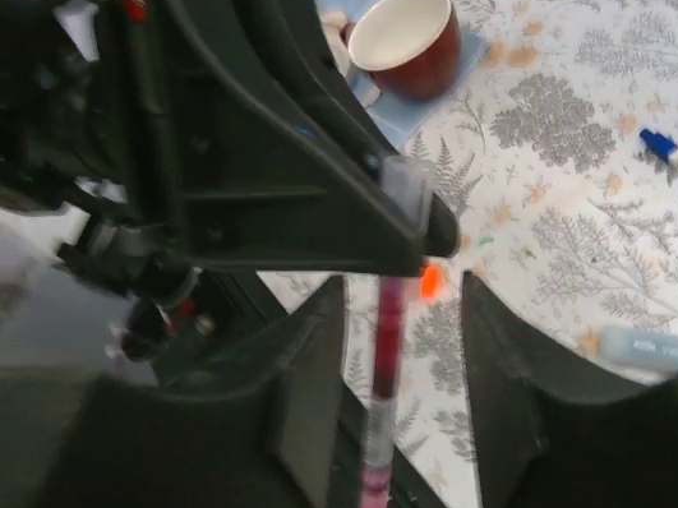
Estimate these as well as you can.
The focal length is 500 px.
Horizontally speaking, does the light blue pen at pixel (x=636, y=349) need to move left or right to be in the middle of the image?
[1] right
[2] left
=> 2
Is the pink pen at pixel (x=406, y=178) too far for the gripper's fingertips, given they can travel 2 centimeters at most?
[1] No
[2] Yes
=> 2
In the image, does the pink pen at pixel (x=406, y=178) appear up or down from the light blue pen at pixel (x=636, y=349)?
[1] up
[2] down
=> 1
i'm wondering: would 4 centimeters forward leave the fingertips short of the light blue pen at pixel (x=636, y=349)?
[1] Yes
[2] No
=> 1
